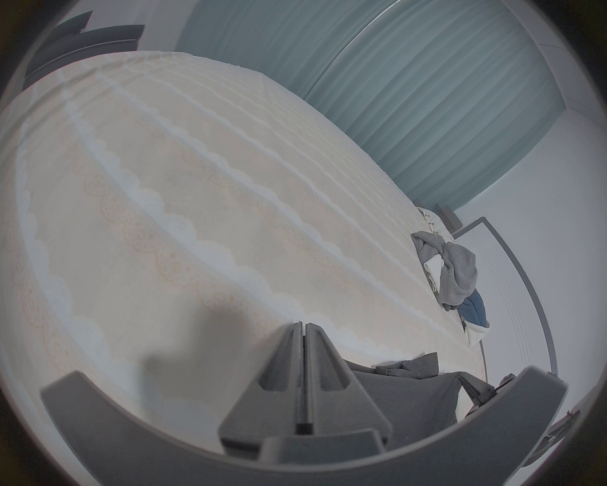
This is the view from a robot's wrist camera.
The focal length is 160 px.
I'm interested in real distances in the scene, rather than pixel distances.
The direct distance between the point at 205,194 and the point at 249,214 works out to 1.5 inches.
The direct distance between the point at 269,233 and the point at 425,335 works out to 10.8 inches.
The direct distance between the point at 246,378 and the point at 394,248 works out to 11.6 inches.
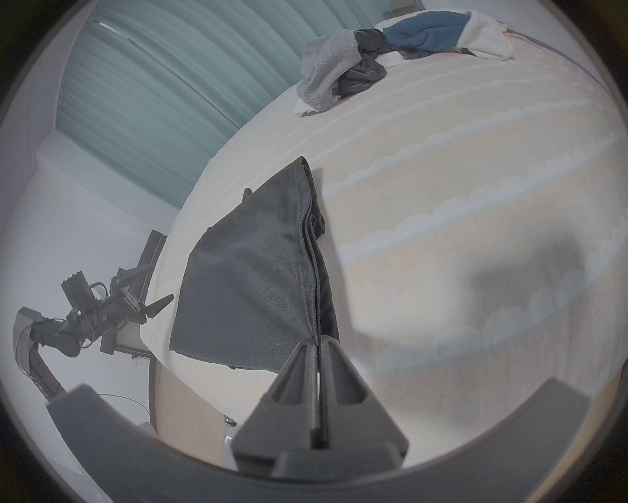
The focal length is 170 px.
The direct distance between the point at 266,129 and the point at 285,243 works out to 20.9 inches.
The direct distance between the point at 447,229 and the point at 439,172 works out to 2.1 inches.
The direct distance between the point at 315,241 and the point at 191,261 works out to 10.1 inches.
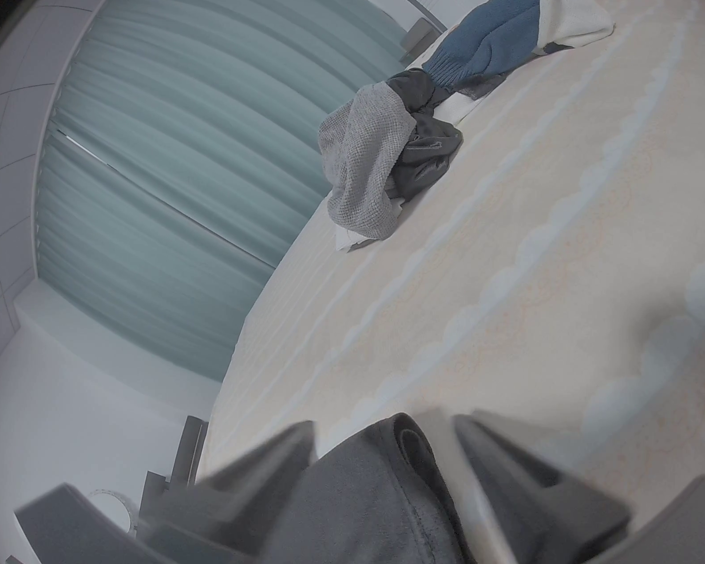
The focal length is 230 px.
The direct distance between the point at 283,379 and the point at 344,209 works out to 9.2 inches.
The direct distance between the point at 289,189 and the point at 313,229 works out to 27.2 inches.
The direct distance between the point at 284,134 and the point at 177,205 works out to 32.9 inches.
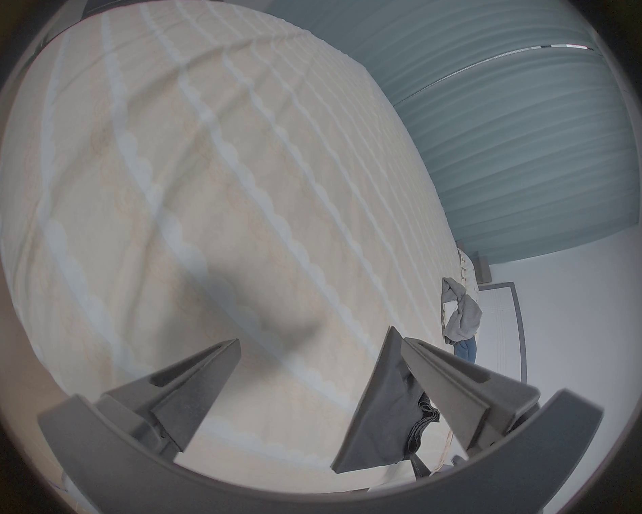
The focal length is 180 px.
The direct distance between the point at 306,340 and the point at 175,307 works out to 4.3 inches.
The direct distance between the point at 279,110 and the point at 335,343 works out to 11.3 inches.
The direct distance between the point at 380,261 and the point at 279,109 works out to 10.1 inches.
